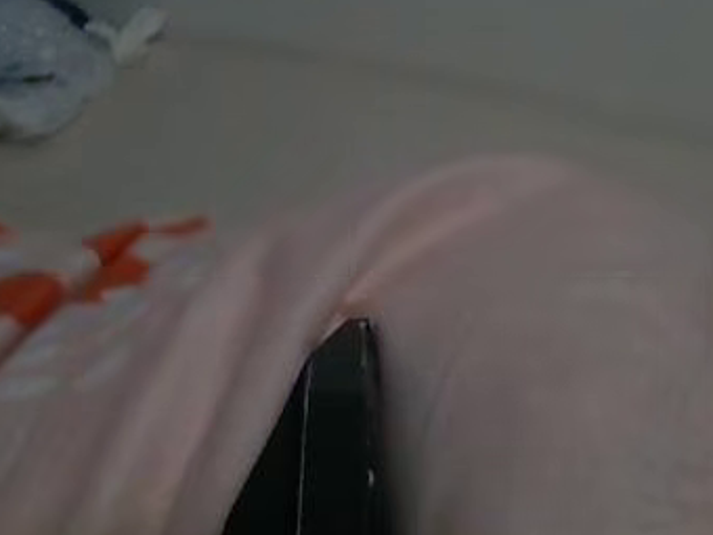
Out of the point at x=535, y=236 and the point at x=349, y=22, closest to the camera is the point at x=535, y=236.
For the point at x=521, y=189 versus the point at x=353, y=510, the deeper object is the point at x=521, y=189.
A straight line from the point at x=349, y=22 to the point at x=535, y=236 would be 83 centimetres long.
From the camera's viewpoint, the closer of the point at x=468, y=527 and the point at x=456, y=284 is the point at x=468, y=527.
